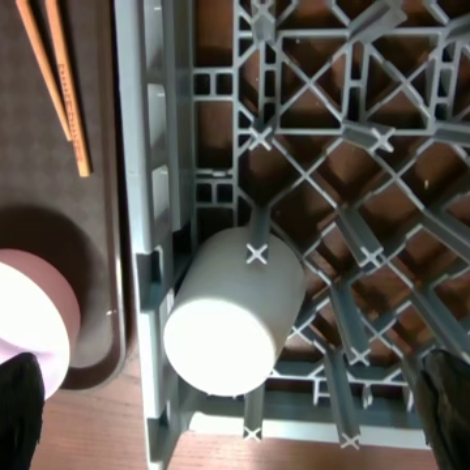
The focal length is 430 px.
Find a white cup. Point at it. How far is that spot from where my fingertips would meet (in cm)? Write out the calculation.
Where the fingertips would meet: pixel (222, 388), depth ≈ 9.5 cm
White cup: pixel (227, 313), depth ≈ 20.7 cm
Ahead = object depth - fingertip depth = 20.7 - 9.5 = 11.2 cm
Right of the fingertips ≈ 0.2 cm
Down from the fingertips ≈ 0.5 cm
Distance = √(ahead² + right² + down²) = √(11.2² + 0.2² + 0.5²) = 11.2 cm
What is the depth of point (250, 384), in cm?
21.5
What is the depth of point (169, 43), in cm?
21.7
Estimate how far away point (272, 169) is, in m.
0.28
